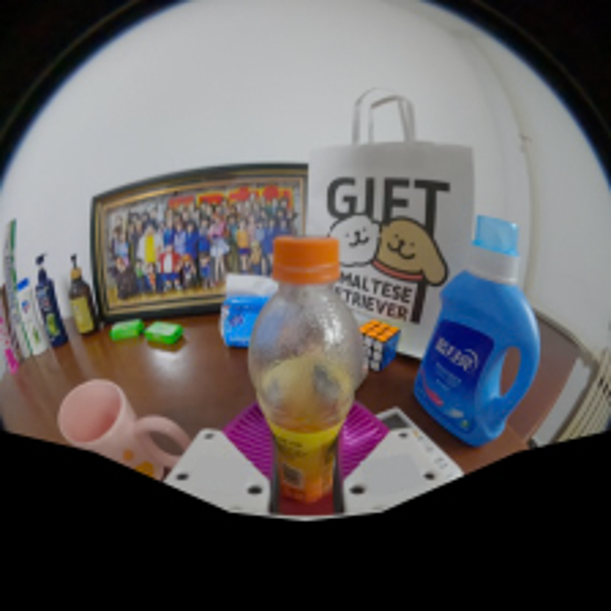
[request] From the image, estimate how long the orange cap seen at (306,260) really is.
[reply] 1.0 inches.
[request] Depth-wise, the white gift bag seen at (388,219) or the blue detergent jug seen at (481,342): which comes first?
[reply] The blue detergent jug.
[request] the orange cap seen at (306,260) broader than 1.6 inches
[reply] No.
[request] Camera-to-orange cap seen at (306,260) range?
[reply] 3.4 inches.
